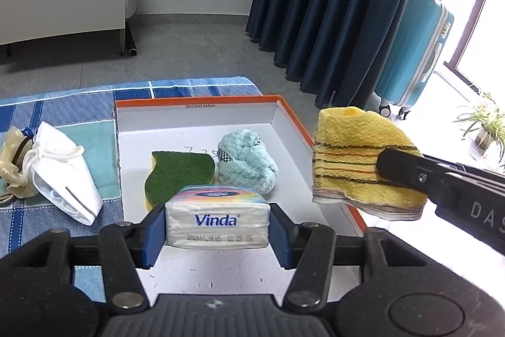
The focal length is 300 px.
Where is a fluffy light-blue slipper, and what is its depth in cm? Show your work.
Location: (248, 159)
Edge pixels: (217, 151), (278, 168)
Size in pixels = √((278 - 217)² + (168 - 151)²) = 63 px
Actual size ≈ 5.8 cm
Depth = focal length · actual size / size in pixels = 300 · 5.8 / 63 = 27.6 cm
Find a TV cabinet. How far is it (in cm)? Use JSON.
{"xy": [54, 9], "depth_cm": 81.3}
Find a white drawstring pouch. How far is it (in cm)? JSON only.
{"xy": [64, 171], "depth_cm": 23.1}
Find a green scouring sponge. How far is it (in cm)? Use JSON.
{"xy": [178, 171], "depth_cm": 27.3}
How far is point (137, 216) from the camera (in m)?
0.260
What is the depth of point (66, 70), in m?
1.001
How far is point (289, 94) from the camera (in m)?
1.118
